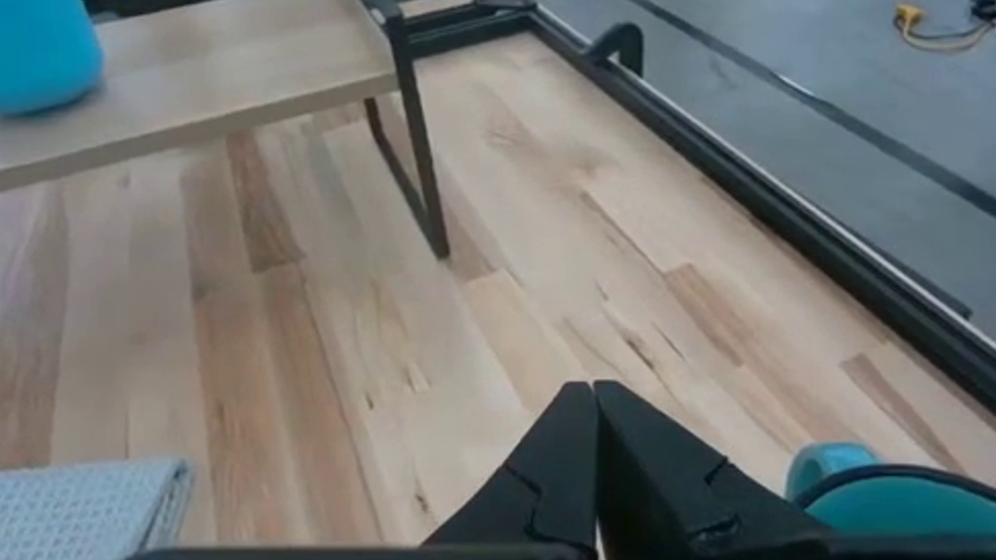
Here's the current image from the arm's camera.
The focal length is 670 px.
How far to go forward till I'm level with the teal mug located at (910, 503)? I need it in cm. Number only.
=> 9.7
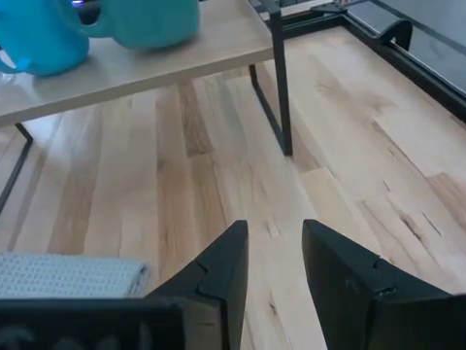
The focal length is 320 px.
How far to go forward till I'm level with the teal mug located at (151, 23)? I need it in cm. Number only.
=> 24.3
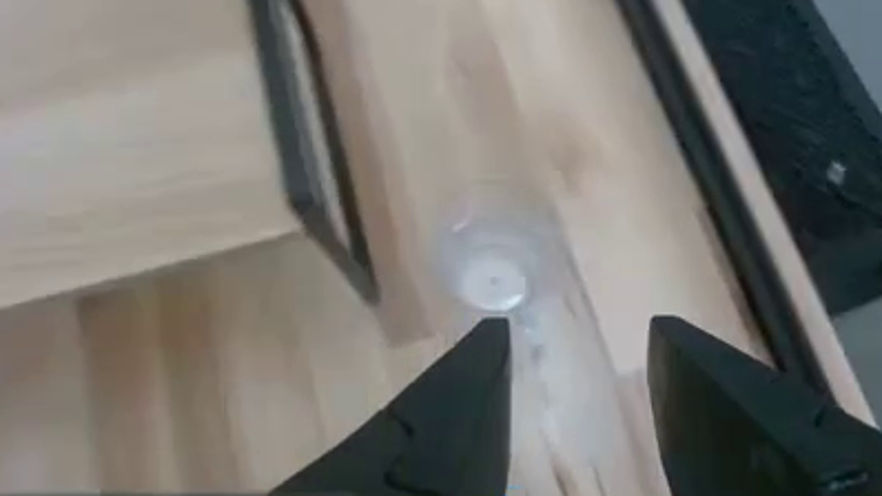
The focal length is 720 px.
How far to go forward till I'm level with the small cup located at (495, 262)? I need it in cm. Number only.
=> 32.5
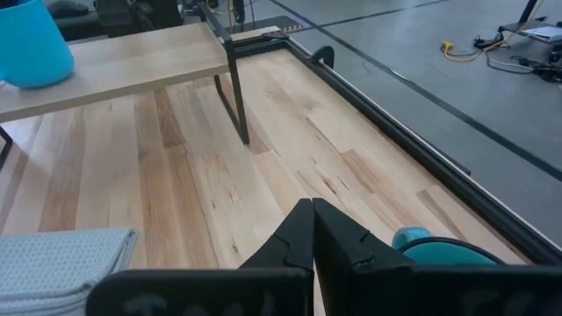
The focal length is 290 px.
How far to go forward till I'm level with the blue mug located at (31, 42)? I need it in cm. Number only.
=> 26.2
